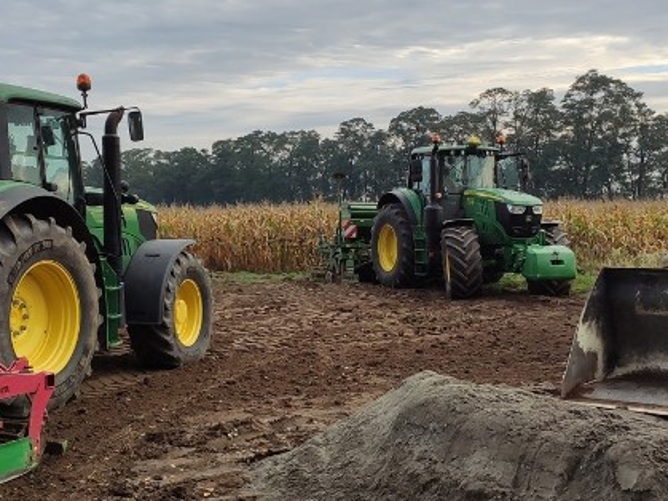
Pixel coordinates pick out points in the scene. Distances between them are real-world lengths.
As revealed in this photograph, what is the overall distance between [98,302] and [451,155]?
327 inches

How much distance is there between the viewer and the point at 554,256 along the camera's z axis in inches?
528

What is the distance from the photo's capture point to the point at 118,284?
296 inches

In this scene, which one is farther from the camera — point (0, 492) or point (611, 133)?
point (611, 133)

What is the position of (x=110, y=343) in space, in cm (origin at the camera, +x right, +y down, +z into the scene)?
(-166, 69, 741)

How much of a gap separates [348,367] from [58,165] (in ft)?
9.67

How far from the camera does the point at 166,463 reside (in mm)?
5411

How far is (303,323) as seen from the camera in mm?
11520

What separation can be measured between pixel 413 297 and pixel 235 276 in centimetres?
551

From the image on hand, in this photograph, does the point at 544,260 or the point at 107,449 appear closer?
the point at 107,449

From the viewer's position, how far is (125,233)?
26.4 feet

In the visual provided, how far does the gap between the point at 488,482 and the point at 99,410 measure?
123 inches

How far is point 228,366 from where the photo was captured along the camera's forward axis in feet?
27.7

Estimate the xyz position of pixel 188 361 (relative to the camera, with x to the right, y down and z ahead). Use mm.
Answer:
(-1216, 928, 8370)

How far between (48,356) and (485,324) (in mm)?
6048

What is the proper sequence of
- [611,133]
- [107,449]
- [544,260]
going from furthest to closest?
[611,133], [544,260], [107,449]

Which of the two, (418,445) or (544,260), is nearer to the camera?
(418,445)

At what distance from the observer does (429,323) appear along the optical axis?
451 inches

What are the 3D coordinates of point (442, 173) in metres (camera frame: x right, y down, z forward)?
(1.50, -1.07, 14.13)

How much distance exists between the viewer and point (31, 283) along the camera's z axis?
6.34 m

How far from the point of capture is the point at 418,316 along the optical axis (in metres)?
12.0

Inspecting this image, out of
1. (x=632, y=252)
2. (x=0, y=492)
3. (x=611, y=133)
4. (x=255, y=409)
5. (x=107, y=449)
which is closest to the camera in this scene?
(x=0, y=492)

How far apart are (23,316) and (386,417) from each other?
8.16ft
